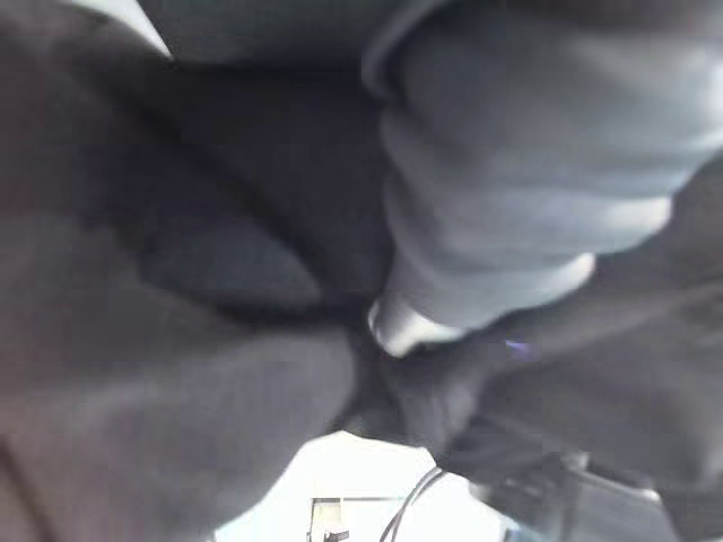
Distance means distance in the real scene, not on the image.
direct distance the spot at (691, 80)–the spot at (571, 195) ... 37 mm
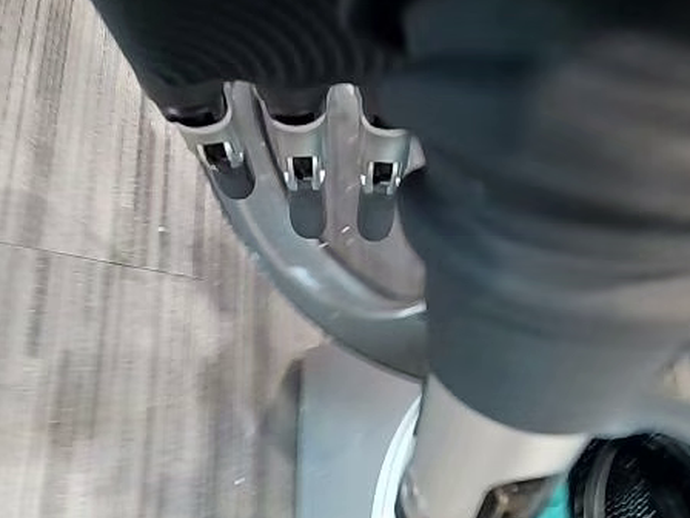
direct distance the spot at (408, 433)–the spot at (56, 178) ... 472 mm
